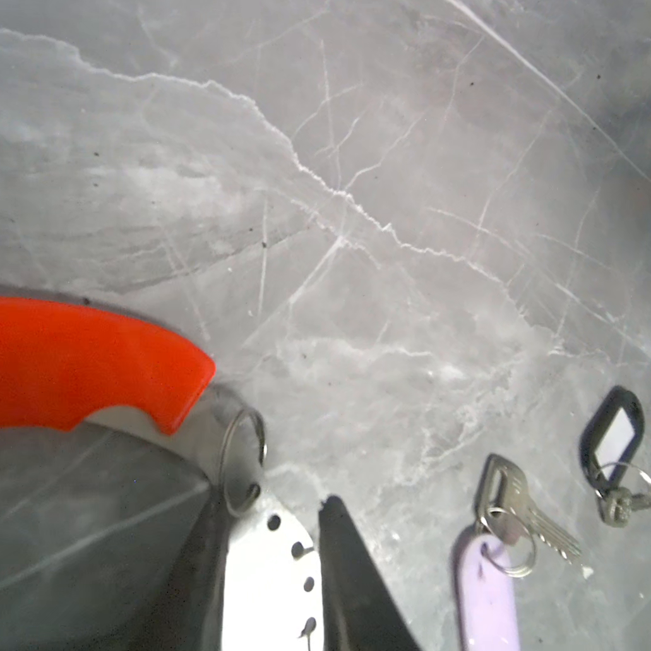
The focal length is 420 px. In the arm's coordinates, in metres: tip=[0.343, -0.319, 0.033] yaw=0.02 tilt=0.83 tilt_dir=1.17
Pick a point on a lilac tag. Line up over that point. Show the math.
Lilac tag: pixel (485, 592)
Going straight down, the gripper lands at: (242, 508)
Error right in the picture: about 0.082 m
Error up in the picture: about -0.030 m
Picture right, in the arm's axes = (cos(yaw), sin(yaw)) = (cos(0.02), sin(0.02)) = (1.000, 0.020)
Picture up, in the arm's axes = (-sin(yaw), cos(yaw)) = (-0.020, 1.000)
Move = error right * picture right + error up * picture up = 0.082 * (1.000, 0.020) + (-0.030) * (-0.020, 1.000) = (0.083, -0.028) m
New position = tip + move = (0.343, -0.319) + (0.083, -0.028) = (0.426, -0.347) m
Distance to move = sqrt(0.083^2 + (-0.028)^2) = 0.088 m
Lined up before moving (within 0.02 m)? 0.088 >= 0.02, so no
